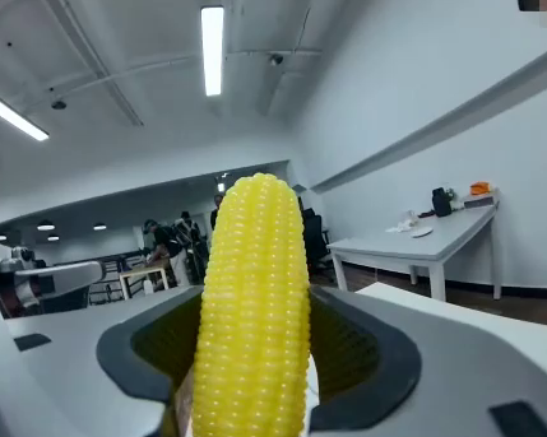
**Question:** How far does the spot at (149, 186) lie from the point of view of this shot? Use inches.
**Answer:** I'd estimate 118.9 inches.

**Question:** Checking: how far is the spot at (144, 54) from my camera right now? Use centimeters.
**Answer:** Close to 155.6 centimeters.

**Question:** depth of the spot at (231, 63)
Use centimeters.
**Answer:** Close to 209.9 centimeters.

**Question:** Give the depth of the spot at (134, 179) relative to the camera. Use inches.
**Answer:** 112.9 inches, roughly.

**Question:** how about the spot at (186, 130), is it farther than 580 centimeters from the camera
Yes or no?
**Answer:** No.

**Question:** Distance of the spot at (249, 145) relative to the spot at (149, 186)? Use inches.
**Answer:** Somewhere around 78.3 inches.

